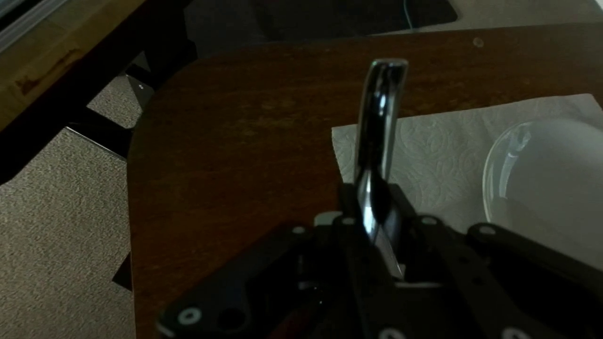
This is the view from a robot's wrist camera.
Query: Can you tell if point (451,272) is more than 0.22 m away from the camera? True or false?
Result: False
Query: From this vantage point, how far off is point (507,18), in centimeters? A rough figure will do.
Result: 157 cm
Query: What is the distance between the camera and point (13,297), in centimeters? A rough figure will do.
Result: 85 cm
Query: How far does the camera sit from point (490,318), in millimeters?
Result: 73 mm
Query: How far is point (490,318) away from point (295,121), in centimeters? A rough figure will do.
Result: 28 cm
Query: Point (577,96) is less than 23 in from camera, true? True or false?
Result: True
